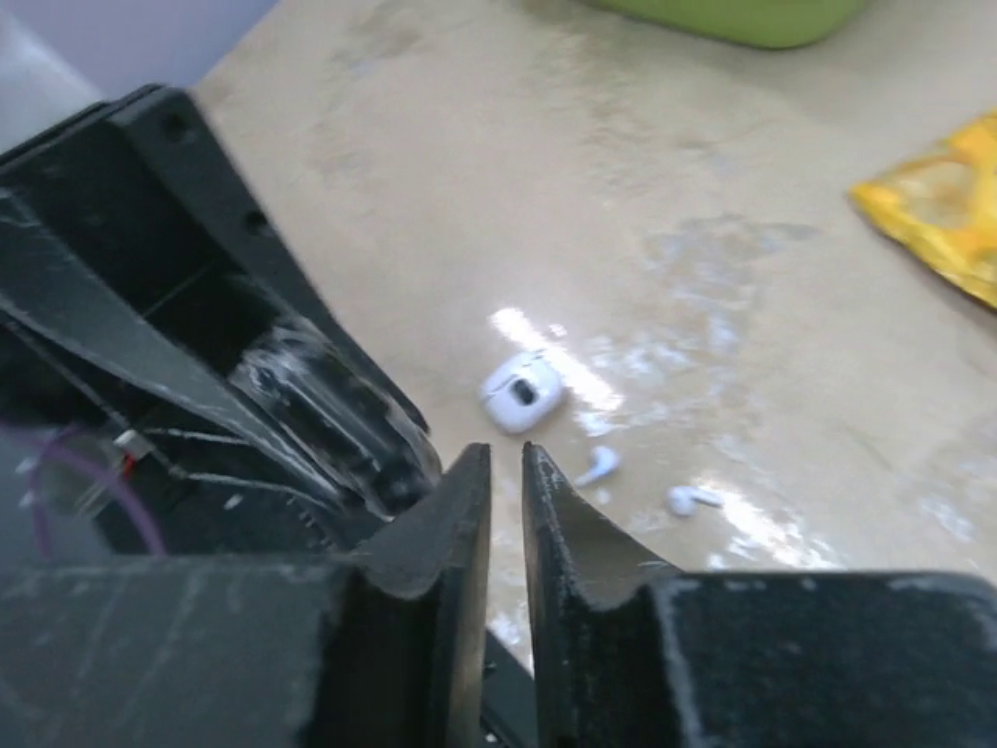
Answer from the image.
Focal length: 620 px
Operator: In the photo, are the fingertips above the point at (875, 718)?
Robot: yes
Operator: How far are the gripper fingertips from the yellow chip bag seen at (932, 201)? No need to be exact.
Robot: 37cm
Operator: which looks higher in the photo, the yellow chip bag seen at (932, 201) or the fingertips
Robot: the yellow chip bag seen at (932, 201)
